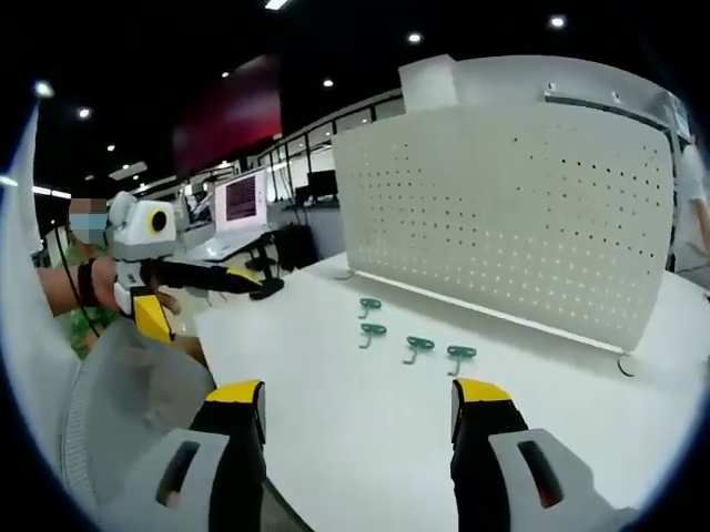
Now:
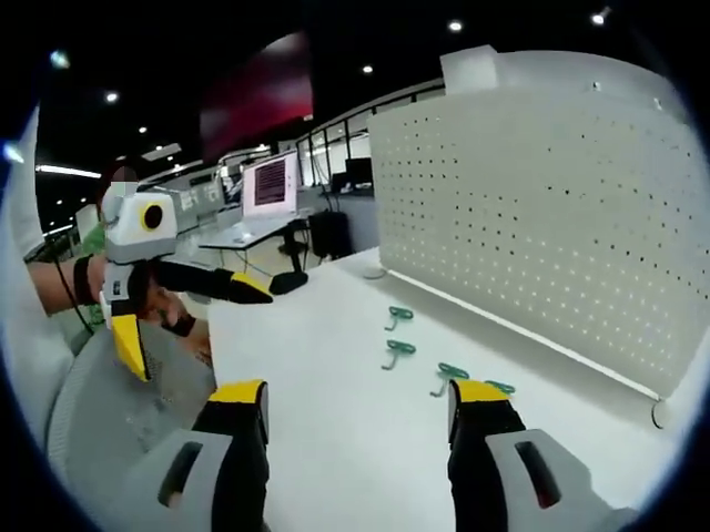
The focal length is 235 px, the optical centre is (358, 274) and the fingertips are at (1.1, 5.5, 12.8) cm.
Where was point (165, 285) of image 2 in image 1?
[167, 282]
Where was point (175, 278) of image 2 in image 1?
[176, 276]
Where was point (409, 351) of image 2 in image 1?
[380, 332]
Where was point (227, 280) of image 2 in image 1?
[224, 275]
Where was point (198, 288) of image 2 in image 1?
[197, 283]
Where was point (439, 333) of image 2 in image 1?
[406, 317]
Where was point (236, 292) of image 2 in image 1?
[233, 283]
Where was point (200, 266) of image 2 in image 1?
[198, 264]
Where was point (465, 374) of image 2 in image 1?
[432, 344]
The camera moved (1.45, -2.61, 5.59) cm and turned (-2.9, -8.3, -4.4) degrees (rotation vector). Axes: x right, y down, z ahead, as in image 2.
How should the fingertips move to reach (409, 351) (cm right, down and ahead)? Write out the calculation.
Same point in image 1: (380, 332)
Lens distortion: too large to triangulate
Estimated depth ≈ 31.5 cm
Right of the camera ≈ 7.1 cm
Down from the camera ≈ 10.9 cm
Offset = (right, down, depth) − fingertips = (7.1, 10.9, 31.5) − (1.1, 5.5, 12.8) = (6.0, 5.4, 18.7) cm
Between the fingers? no
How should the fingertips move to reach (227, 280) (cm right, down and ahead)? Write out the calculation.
Same point in image 1: (224, 275)
Lens distortion: large, but it mostly cancels out here
Without the rotation = (224, 275) rotated by (2.9, 8.3, 4.4) degrees = (266, 255)
Shift in x = 266 − 227 = 39 px
Pixels from centre = 266 − 358 = -92 px
Depth = (focal length × move right − pixels from centre × move ahead) / shift = (235 × 1.45 − (-92) × 5.59) / 39 = (340.75 − (-514.28)) / 39 = 855.03 / 39 = 21.9 cm
Right of the camera ≈ -13.7 cm
Down from the camera ≈ 0.7 cm
Offset = (right, down, depth) − fingertips = (-13.7, 0.7, 21.9) − (1.1, 5.5, 12.8) = (-14.8, -4.8, 9.1) cm
Between the fingers? no
